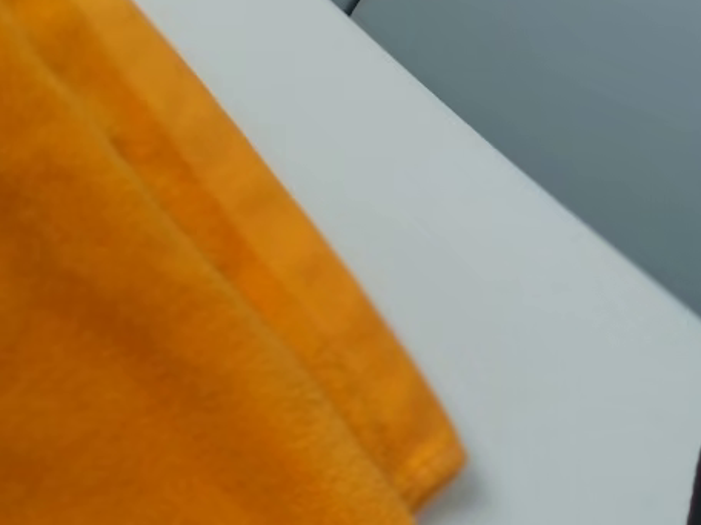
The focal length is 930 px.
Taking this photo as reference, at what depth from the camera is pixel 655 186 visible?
1.516 ft

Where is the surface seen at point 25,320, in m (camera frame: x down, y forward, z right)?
(0.014, 0.222, -0.078)

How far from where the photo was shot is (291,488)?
223mm

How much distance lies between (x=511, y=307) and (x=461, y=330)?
0.020 metres

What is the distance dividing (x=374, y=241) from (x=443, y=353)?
0.133 feet

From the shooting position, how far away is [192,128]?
10.85 inches

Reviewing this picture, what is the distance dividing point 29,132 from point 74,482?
0.088m

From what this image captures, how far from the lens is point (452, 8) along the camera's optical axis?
18.33 inches

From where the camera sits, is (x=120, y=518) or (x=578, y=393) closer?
(x=120, y=518)

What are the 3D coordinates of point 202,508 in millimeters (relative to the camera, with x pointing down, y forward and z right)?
(58, 221, -35)

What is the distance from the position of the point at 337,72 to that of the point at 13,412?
0.156 m

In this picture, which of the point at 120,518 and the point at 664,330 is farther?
the point at 664,330

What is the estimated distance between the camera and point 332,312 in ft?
0.881

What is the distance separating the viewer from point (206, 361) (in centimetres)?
22.6

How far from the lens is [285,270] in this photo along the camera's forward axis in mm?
268

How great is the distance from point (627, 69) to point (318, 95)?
18.7 centimetres

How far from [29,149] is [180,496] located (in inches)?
3.70

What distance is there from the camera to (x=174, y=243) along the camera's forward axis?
0.764 ft

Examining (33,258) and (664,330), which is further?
(664,330)

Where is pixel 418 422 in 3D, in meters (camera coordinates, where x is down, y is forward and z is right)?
(0.044, 0.260, 0.019)

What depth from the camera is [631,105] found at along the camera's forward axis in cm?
44.1
